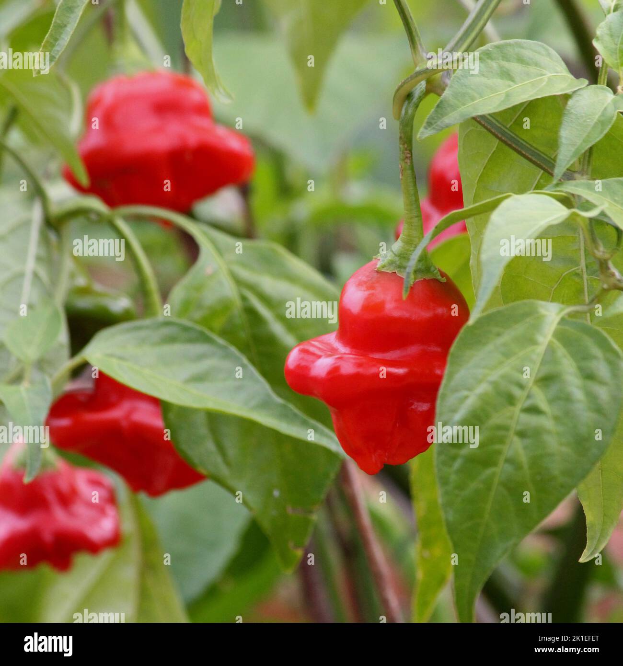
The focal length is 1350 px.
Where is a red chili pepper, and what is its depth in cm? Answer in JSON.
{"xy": [381, 364], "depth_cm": 32.3}
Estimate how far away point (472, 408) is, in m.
0.277
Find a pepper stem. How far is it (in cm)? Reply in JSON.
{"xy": [408, 200], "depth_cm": 32.1}
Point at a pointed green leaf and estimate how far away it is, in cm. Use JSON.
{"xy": [500, 83], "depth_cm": 30.0}
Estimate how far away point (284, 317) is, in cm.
43.5
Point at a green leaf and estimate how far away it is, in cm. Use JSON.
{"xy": [196, 375], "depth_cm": 37.1}
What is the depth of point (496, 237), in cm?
26.6
